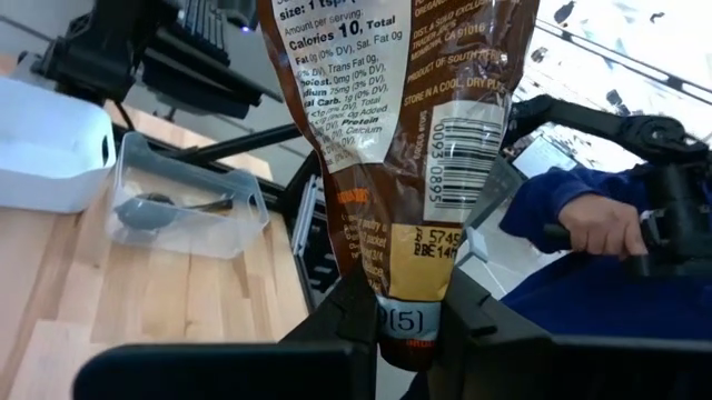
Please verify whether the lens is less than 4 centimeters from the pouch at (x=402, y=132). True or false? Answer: False
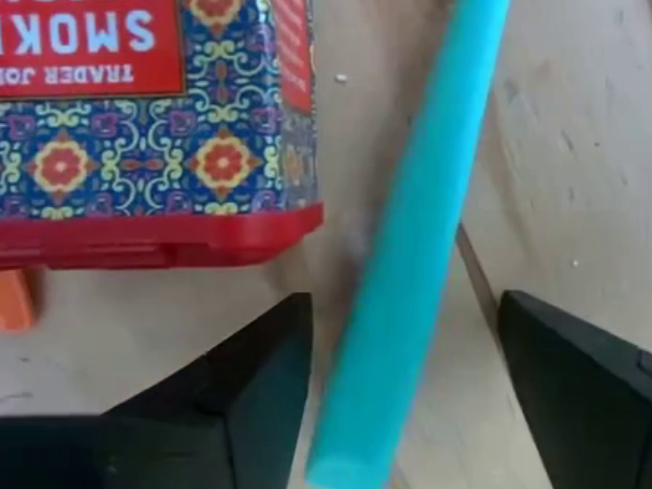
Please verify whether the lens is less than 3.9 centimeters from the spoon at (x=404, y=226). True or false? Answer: False
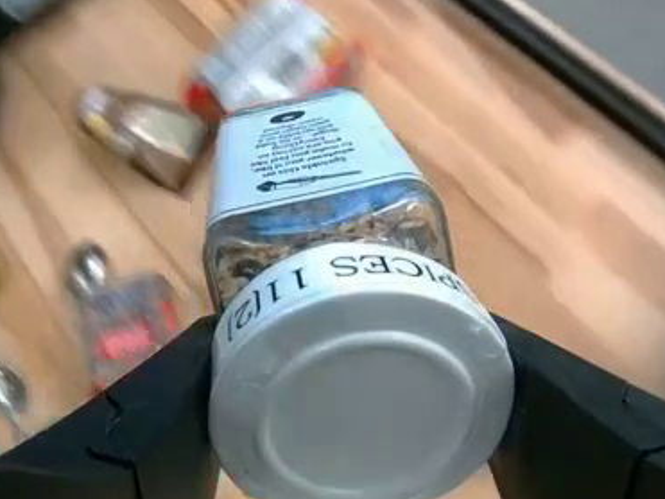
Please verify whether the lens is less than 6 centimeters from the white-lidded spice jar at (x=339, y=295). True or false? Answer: False
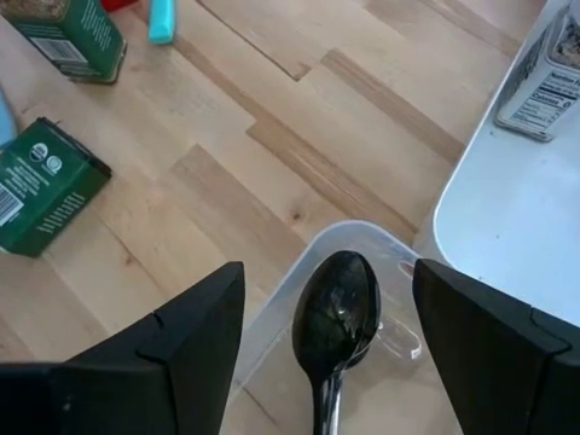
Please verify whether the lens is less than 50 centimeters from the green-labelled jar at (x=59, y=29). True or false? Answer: True
